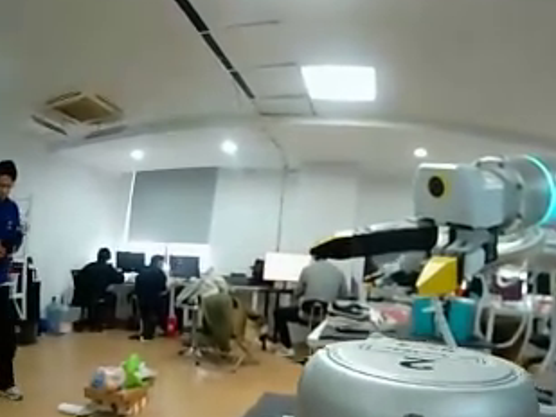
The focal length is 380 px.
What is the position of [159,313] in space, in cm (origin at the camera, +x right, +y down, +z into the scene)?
(-163.6, 132.6, 483.6)

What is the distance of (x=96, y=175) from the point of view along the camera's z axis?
17.522 feet

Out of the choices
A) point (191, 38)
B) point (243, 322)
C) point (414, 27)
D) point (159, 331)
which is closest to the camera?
point (414, 27)

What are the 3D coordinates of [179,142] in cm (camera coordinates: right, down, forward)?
(-127.4, -87.9, 476.1)

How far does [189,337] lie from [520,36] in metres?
4.414

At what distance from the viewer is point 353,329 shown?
1435mm

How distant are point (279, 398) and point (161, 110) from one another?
4.004m

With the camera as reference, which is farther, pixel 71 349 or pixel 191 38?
pixel 71 349

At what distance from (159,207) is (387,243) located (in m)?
5.316

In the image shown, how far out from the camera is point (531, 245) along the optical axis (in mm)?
1210

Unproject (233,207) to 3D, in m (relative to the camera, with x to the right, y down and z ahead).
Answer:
(-0.612, -0.025, 5.199)

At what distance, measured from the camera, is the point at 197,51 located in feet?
9.377

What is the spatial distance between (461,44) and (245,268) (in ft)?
12.193

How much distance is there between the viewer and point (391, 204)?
4.736 meters

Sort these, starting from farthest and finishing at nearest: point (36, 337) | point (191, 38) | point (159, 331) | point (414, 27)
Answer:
point (159, 331), point (36, 337), point (191, 38), point (414, 27)

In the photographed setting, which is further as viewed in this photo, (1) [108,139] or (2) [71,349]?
(1) [108,139]

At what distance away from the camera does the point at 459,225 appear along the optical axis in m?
0.346

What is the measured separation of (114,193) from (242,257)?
238.2cm

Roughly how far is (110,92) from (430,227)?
12.587 ft

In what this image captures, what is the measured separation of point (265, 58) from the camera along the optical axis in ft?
9.658

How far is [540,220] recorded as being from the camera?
1.250 feet

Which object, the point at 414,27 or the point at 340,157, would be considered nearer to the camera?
the point at 414,27

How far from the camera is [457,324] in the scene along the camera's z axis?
1288 millimetres
